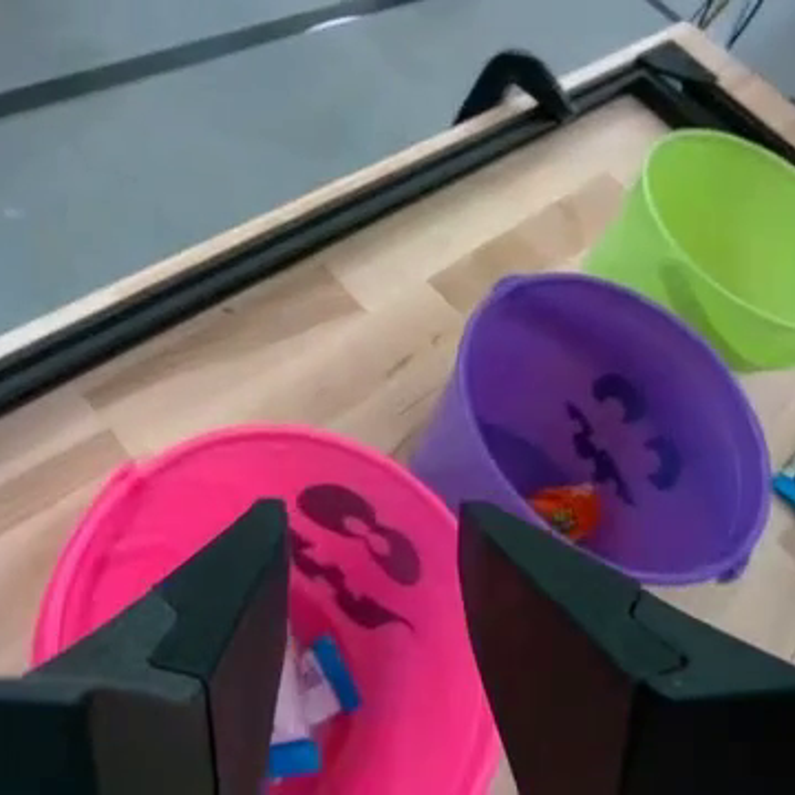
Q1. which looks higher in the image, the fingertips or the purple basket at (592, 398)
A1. the purple basket at (592, 398)

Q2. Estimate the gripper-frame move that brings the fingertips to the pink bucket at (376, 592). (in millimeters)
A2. right: 17, down: 124, forward: 163

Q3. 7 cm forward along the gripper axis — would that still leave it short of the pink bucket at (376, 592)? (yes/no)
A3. yes

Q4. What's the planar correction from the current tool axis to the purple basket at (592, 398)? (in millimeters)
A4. right: 139, down: 72

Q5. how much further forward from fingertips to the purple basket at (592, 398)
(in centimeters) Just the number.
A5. 26.2

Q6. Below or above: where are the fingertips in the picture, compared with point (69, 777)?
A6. above

